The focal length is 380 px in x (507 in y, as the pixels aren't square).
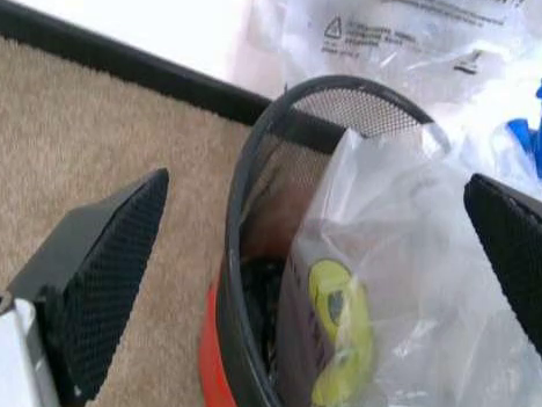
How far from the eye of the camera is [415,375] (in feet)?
0.82

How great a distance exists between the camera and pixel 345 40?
1.201ft

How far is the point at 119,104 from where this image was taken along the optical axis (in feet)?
1.73

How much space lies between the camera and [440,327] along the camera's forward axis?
9.98 inches

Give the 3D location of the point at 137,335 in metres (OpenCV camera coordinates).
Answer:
(-0.152, 0.112, 0.438)

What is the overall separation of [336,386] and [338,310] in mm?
39

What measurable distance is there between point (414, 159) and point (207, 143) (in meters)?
0.32

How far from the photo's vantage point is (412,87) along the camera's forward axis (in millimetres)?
431

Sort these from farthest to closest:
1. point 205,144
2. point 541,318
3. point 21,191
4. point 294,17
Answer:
point 205,144 > point 21,191 > point 294,17 > point 541,318

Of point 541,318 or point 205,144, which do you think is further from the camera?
point 205,144

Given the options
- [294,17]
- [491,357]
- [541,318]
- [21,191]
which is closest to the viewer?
[541,318]

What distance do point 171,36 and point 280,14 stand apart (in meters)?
0.21

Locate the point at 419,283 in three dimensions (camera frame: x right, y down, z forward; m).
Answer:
(0.107, 0.043, 0.268)

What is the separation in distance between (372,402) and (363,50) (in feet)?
0.83

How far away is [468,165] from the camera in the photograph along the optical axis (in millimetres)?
305

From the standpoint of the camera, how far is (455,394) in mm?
239

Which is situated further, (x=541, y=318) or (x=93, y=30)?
(x=93, y=30)

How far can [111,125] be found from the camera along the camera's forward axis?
51.3cm

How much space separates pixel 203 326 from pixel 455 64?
1.224ft

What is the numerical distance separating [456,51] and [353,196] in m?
0.20

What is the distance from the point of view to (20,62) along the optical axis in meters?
0.50

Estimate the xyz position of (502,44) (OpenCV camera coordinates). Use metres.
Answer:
(0.265, -0.136, 0.415)
